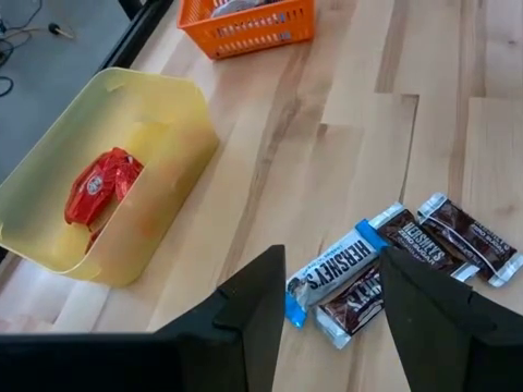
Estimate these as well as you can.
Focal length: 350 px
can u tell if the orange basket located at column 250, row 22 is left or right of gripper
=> left
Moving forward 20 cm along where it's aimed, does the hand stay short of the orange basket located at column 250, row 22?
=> yes
